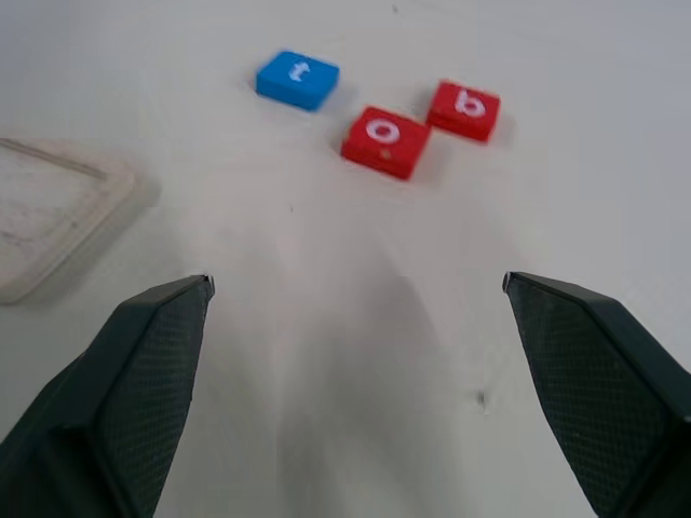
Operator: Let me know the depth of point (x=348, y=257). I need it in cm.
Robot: about 15.1 centimetres
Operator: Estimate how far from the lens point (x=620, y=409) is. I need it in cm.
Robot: about 6.4 centimetres
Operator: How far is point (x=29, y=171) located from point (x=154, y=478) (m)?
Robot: about 0.133 metres
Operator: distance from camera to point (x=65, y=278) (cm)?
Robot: about 13.2 centimetres
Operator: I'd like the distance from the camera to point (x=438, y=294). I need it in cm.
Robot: about 14.4 centimetres
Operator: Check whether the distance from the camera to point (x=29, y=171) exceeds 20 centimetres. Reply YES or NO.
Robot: NO
